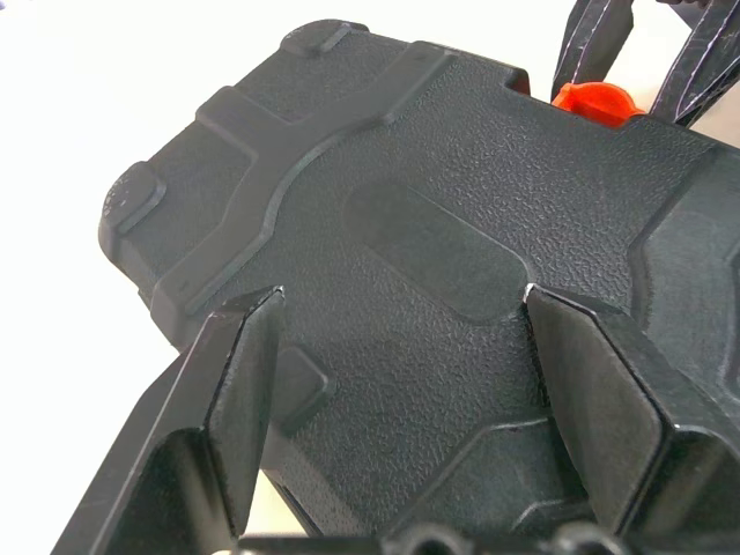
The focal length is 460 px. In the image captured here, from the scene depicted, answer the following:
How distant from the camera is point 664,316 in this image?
0.320 feet

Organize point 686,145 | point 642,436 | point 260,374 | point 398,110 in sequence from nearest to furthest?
point 642,436
point 260,374
point 686,145
point 398,110

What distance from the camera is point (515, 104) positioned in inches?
5.51

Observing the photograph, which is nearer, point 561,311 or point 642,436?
point 642,436

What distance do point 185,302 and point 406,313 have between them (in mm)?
68

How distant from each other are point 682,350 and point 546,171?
5.7 cm

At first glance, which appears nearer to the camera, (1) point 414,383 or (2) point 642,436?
(2) point 642,436

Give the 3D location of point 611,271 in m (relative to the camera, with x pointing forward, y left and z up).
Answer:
(0.107, -0.056, 0.002)

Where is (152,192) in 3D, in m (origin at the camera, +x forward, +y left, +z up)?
(0.165, 0.080, 0.032)

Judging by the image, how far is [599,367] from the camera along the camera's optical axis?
7.3 centimetres

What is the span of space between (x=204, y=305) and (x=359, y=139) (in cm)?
7.3

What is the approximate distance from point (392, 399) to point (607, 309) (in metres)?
0.051

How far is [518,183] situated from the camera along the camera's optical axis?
0.126 meters

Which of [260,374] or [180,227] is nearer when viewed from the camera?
[260,374]

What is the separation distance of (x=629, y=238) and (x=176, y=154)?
156 millimetres

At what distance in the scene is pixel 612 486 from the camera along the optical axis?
68 millimetres

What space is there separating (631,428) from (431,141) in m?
0.103

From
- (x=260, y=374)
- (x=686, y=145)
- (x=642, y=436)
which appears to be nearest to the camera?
(x=642, y=436)

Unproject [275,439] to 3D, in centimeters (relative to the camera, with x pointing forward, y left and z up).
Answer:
(11.2, 2.3, -4.0)

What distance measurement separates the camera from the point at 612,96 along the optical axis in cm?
13.2

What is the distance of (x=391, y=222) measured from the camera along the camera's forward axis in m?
0.132

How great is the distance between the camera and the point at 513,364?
0.337 feet

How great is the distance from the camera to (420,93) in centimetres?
15.3
